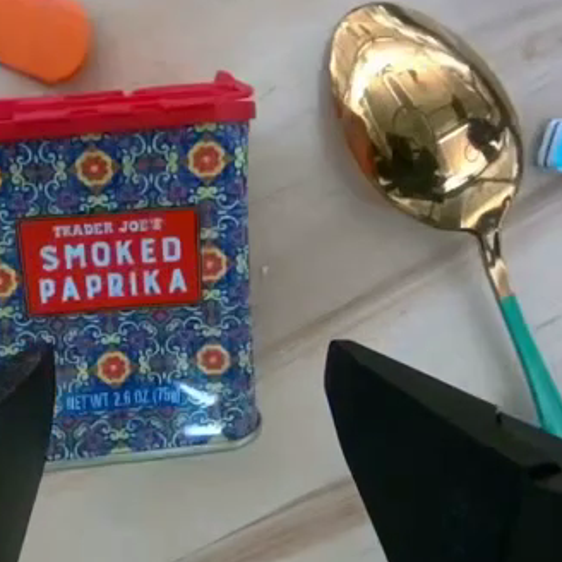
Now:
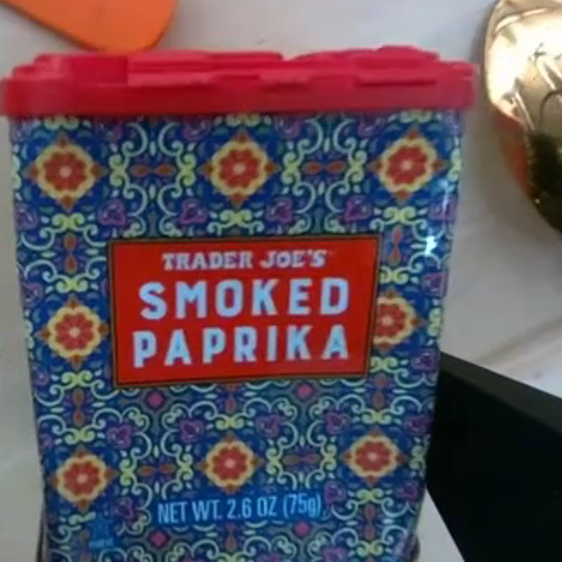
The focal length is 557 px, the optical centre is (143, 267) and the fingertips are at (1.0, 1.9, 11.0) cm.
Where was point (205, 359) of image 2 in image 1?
[89, 296]
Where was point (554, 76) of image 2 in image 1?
[397, 87]
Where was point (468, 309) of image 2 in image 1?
[338, 260]
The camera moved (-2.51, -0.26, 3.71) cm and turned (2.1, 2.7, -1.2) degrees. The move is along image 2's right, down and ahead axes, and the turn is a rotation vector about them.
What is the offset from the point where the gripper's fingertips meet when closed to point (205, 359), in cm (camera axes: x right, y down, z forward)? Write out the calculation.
Same point in image 1: (89, 296)
Lens distortion: small
Corrected for the turn = (89, 296) rotated by (-2.1, -2.7, 1.2) degrees = (61, 315)
Parallax in x = 61 - 205 = -144 px
Pixels from centre = 61 - 143 = -82 px
Depth = (focal length * move right - pixels from centre * move ahead) / parallax = (557 * (-2.51) - (-82) * 3.71) / (-144) = (-1398.07 - (-304.22)) / (-144) = -1093.85 / (-144) = 7.6 cm
Right of the camera = (x - centre x) * depth / focal length = (205 - 143) * 7.6 / 557 = 0.8 cm
Down from the camera = (y - centre y) * depth / focal length = (359 - 267) * 7.6 / 557 = 1.3 cm
Offset = (right, down, depth) - fingertips = (0.8, 1.3, 7.6) - (1.0, 1.9, 11.0) = (-0.2, -0.6, -3.4) cm
Would the fingertips close on that exact spot? maybe
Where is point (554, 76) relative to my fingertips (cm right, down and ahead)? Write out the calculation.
Same point in image 1: (397, 87)
Lens distortion: small
Corrected for the turn = (397, 87) rotated by (-2.1, -2.7, 1.2) degrees = (367, 118)
Parallax in x = 367 - 554 = -187 px
Pixels from centre = 367 - 143 = 224 px
Depth = (focal length * move right - pixels from centre * move ahead) / parallax = (557 * (-2.51) - 224 * 3.71) / (-187) = (-1398.07 - 831.04) / (-187) = -2229.11 / (-187) = 11.9 cm
Right of the camera = (x - centre x) * depth / focal length = (554 - 143) * 11.9 / 557 = 8.8 cm
Down from the camera = (y - centre y) * depth / focal length = (76 - 267) * 11.9 / 557 = -4.1 cm
Offset = (right, down, depth) - fingertips = (8.8, -4.1, 11.9) - (1.0, 1.9, 11.0) = (7.8, -6.0, 0.9) cm
Would the fingertips close on that exact spot? no
